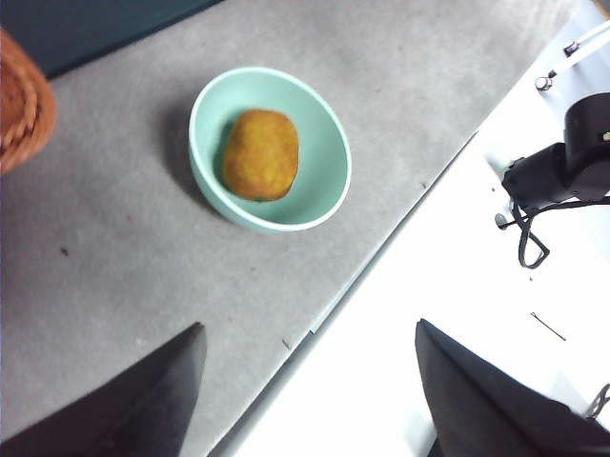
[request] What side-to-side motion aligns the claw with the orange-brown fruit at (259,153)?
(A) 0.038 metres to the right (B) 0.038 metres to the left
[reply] B
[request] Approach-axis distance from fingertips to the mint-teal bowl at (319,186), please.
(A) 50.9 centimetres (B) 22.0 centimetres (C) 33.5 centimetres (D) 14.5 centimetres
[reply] B
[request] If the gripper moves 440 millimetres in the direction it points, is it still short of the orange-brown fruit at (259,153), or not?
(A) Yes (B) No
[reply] B
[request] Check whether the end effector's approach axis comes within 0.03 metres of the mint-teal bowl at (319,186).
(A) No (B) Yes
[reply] B
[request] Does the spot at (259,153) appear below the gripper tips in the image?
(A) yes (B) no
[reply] B
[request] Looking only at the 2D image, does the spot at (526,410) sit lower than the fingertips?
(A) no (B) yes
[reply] B
